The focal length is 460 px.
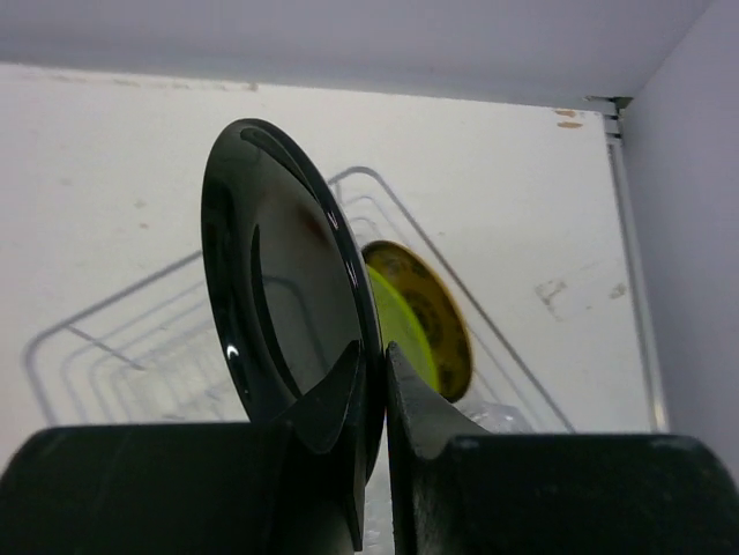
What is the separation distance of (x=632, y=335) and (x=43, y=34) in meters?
0.767

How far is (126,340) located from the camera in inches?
17.27

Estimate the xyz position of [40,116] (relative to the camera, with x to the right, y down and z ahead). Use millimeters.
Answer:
(-396, -197, 526)

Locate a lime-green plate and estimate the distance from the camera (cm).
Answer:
[407,330], 31.1 cm

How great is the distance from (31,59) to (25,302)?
334 millimetres

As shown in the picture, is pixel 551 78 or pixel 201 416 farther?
pixel 551 78

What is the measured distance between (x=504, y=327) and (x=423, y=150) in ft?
0.748

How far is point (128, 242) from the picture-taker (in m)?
0.475

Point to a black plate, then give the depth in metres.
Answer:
(283,279), 0.189 metres

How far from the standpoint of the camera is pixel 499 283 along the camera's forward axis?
1.589 ft

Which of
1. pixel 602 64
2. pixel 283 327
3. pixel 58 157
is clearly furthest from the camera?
pixel 602 64

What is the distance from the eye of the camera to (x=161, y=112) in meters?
0.538

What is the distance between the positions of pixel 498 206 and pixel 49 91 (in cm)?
55.2

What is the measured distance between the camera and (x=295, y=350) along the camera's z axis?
195mm

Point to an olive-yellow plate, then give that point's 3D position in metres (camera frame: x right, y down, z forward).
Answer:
(439, 303), at (0.046, 0.014, 0.348)

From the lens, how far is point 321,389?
0.102 metres

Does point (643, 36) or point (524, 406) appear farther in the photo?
point (643, 36)

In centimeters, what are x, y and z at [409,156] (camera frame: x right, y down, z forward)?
(3.6, -15.0, 53.5)

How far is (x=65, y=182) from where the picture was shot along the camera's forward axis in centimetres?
49.7

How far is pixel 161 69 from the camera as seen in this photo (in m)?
0.569

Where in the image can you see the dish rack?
[117,348]
